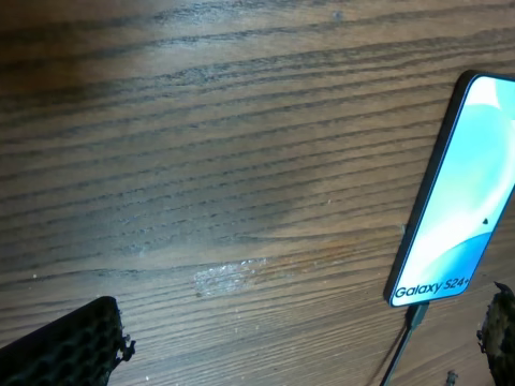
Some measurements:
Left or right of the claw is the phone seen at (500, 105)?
I'm going with right.
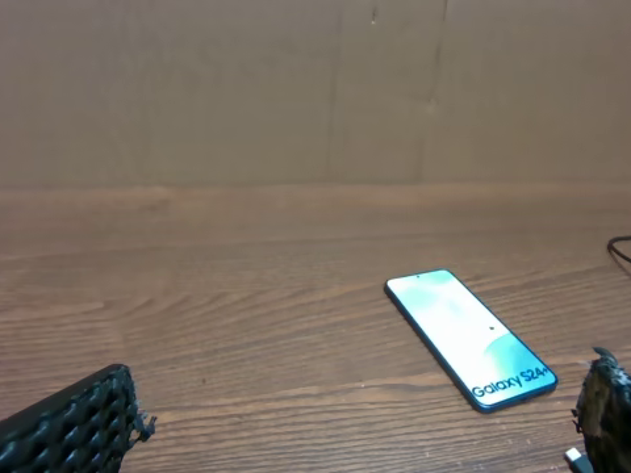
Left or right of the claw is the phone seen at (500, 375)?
I'm going with right.
